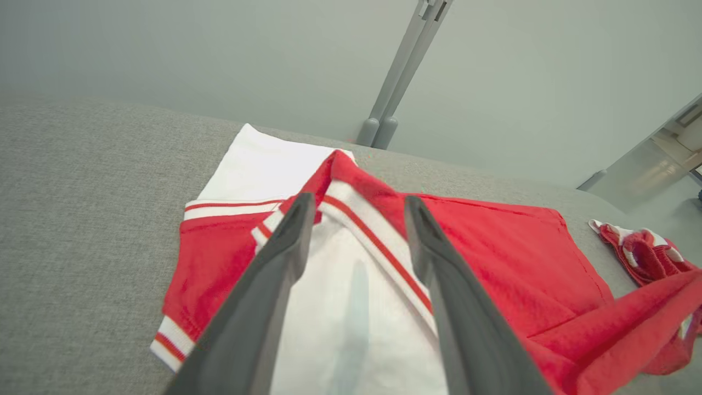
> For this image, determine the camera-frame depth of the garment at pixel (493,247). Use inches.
It's 10.2 in away.
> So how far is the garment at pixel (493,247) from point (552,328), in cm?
About 7.8 cm apart.
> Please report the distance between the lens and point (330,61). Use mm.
The camera is 509 mm from point (330,61).
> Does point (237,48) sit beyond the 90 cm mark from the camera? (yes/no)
no
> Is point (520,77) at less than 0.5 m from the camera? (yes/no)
no
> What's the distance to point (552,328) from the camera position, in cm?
Roughly 21.7 cm.
